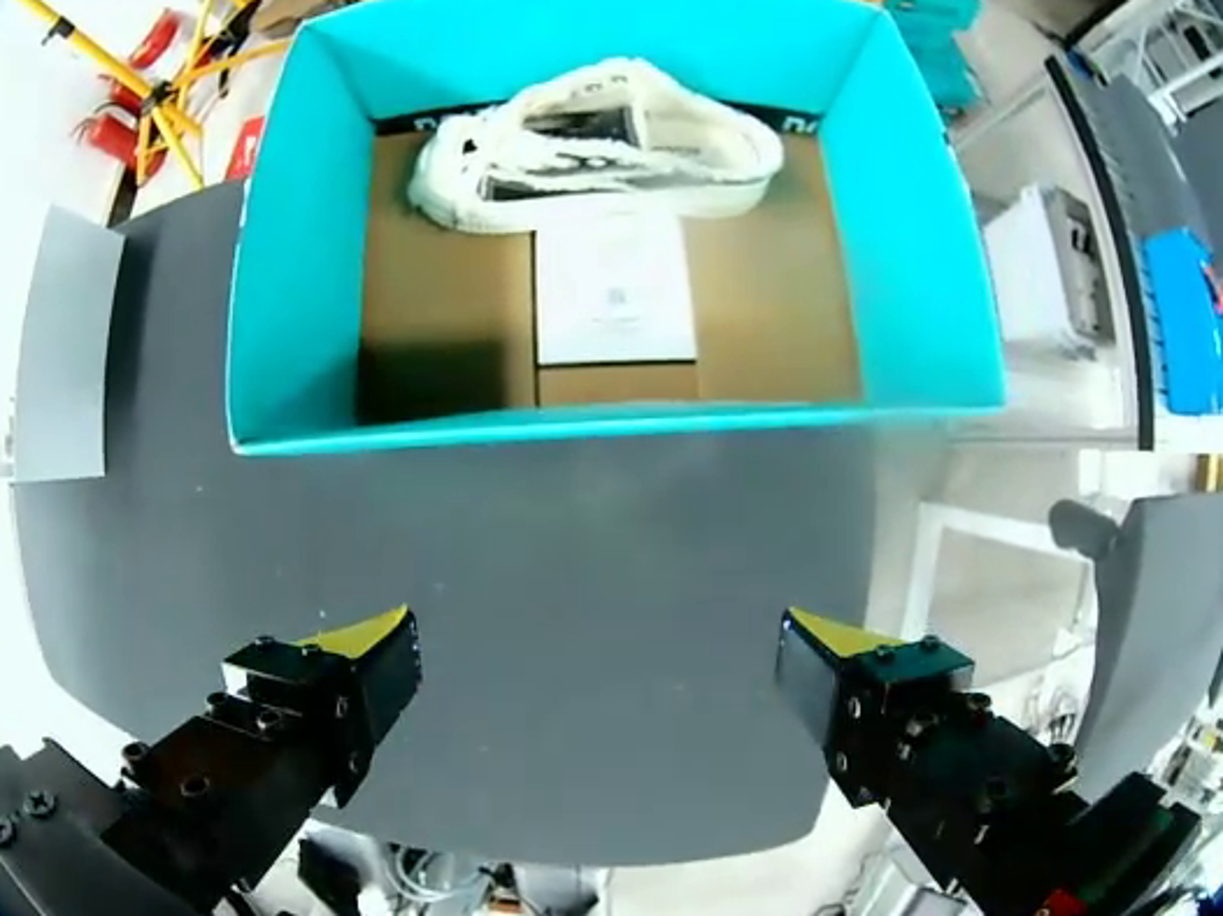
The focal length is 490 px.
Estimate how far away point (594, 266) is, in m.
0.344
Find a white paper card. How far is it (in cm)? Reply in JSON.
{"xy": [614, 291], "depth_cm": 34.5}
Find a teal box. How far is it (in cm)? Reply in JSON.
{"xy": [298, 242], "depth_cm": 24.3}
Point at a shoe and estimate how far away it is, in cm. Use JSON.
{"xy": [594, 145], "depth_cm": 24.1}
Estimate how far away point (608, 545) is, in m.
0.351
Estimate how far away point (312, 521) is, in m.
0.348
